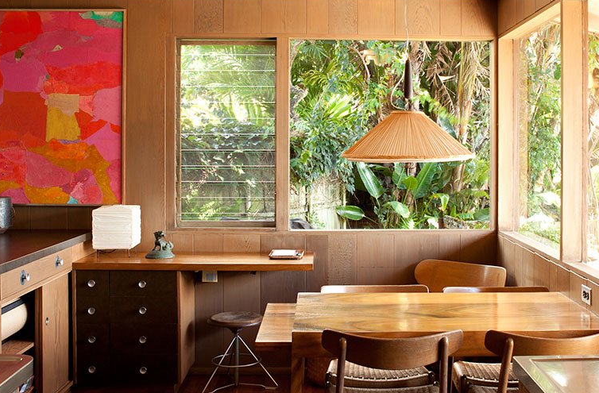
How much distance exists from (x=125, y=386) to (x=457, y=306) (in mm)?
2166

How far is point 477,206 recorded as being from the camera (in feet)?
18.3

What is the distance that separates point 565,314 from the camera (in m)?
2.85

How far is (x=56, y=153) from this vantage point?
450 centimetres

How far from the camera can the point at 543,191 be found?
3835mm

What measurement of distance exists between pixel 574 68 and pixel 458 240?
61.1 inches

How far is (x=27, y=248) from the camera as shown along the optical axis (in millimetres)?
3761

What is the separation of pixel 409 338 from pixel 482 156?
3330 mm

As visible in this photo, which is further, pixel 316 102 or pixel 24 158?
pixel 316 102

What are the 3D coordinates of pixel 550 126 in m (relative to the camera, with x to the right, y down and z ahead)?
(1.37, -0.38, 3.65)

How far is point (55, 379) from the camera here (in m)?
3.98

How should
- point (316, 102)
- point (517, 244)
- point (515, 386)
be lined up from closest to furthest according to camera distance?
point (515, 386) < point (517, 244) < point (316, 102)

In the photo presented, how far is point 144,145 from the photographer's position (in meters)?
4.49

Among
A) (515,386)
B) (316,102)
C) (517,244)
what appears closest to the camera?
(515,386)

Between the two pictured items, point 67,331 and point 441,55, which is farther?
point 441,55

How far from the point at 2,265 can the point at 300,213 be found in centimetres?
221

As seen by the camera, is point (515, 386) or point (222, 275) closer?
point (515, 386)

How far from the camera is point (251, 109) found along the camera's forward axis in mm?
4520

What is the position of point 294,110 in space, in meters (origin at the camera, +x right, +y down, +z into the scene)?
(-0.04, -0.71, 5.68)

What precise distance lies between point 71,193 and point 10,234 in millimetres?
427

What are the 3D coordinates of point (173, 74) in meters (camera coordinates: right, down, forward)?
(-0.80, -0.79, 4.47)

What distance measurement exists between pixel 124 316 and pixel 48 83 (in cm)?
156

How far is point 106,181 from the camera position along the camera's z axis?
4508mm
